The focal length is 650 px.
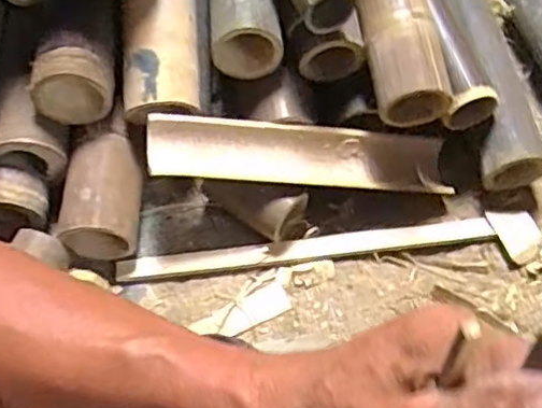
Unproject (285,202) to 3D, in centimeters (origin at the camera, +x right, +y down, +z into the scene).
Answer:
(1.4, -0.1, 60.8)

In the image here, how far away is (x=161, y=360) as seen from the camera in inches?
10.96

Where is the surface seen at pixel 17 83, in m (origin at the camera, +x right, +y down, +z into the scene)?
(-0.229, -0.109, 0.594)

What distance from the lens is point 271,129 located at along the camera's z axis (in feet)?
2.056

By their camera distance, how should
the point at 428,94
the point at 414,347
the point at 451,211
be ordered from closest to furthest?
1. the point at 414,347
2. the point at 428,94
3. the point at 451,211

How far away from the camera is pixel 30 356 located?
0.949 feet

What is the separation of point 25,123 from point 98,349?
0.384 m

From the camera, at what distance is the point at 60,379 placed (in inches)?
11.35

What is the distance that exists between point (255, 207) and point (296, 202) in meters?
0.041

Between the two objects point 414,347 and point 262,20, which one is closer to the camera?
point 414,347

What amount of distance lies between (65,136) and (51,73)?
6.4cm

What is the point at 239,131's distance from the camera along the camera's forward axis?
0.621 metres

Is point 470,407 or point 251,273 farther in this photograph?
point 251,273

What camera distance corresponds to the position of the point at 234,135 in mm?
619

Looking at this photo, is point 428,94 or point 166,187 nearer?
point 428,94

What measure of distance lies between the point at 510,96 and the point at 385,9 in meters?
0.168

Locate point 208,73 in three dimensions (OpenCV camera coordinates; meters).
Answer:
(-0.067, -0.140, 0.701)

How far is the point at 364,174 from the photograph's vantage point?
64.1 centimetres

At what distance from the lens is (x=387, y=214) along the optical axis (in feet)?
2.117

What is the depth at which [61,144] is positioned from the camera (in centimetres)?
62.6

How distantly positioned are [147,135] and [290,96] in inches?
6.08

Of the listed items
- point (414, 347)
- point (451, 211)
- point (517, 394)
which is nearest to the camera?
point (517, 394)

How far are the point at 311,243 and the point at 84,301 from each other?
1.148 ft
